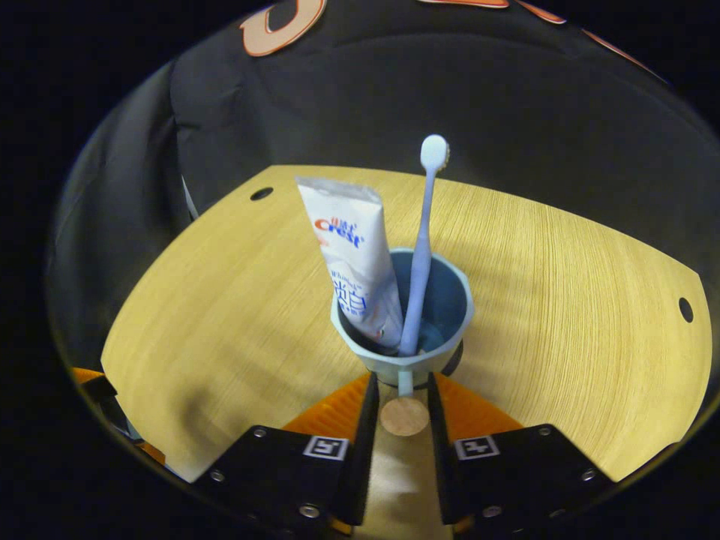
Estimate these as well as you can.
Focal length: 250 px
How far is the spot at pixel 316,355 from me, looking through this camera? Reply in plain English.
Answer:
From where the picture was taken, the spot at pixel 316,355 is about 23cm away.
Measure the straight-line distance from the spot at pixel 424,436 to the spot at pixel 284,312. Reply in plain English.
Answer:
The spot at pixel 284,312 lies at a distance from the spot at pixel 424,436 of about 21cm.
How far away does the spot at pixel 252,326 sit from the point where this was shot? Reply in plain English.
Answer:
The scene depth at the spot at pixel 252,326 is 27cm.
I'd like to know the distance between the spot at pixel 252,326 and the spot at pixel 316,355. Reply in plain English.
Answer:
In the real scene, the spot at pixel 252,326 and the spot at pixel 316,355 are separated by 10cm, point to point.
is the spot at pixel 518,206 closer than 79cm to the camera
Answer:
yes
